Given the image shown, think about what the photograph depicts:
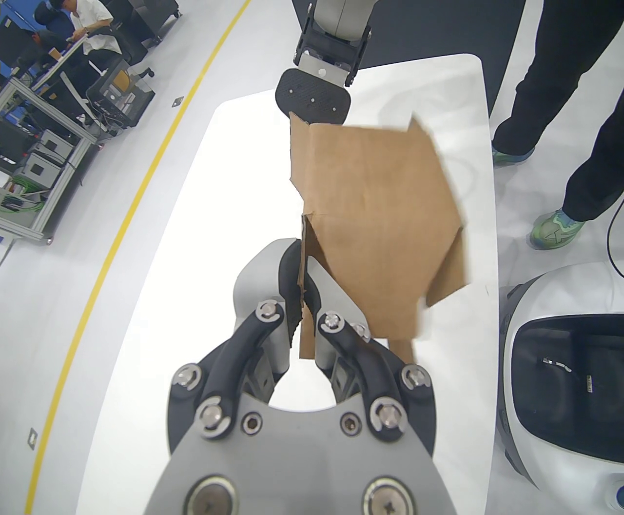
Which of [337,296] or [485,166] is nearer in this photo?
[337,296]

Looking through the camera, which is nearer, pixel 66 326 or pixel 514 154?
pixel 514 154

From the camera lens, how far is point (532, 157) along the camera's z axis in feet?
3.019

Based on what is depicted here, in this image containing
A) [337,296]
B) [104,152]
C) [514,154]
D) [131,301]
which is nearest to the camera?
[337,296]

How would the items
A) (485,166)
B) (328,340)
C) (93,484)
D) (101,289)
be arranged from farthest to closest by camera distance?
(101,289) → (93,484) → (485,166) → (328,340)

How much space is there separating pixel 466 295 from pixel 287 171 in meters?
0.353

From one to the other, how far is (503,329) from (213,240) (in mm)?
772

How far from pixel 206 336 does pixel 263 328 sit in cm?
35.1

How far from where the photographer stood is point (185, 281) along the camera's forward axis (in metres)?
0.439

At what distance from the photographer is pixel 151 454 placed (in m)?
0.347

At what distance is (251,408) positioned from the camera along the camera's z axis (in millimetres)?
61

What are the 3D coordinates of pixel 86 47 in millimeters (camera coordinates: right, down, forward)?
(-2145, -2093, 2007)

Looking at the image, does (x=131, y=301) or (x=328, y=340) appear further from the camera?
(x=131, y=301)

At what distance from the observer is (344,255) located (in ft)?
0.413

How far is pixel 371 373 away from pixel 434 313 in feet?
0.841

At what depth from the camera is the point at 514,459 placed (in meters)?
0.526

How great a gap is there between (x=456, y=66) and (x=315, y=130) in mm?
426

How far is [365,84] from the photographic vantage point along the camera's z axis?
446 millimetres

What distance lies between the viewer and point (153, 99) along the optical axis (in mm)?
2322

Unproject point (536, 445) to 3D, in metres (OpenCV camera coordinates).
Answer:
(0.515, 0.413, 0.452)

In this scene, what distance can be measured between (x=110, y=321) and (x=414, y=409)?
1.899m

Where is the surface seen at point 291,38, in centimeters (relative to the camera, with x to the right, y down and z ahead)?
(-10.6, -184.3, 185.0)

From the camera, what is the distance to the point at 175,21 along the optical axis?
3108 millimetres
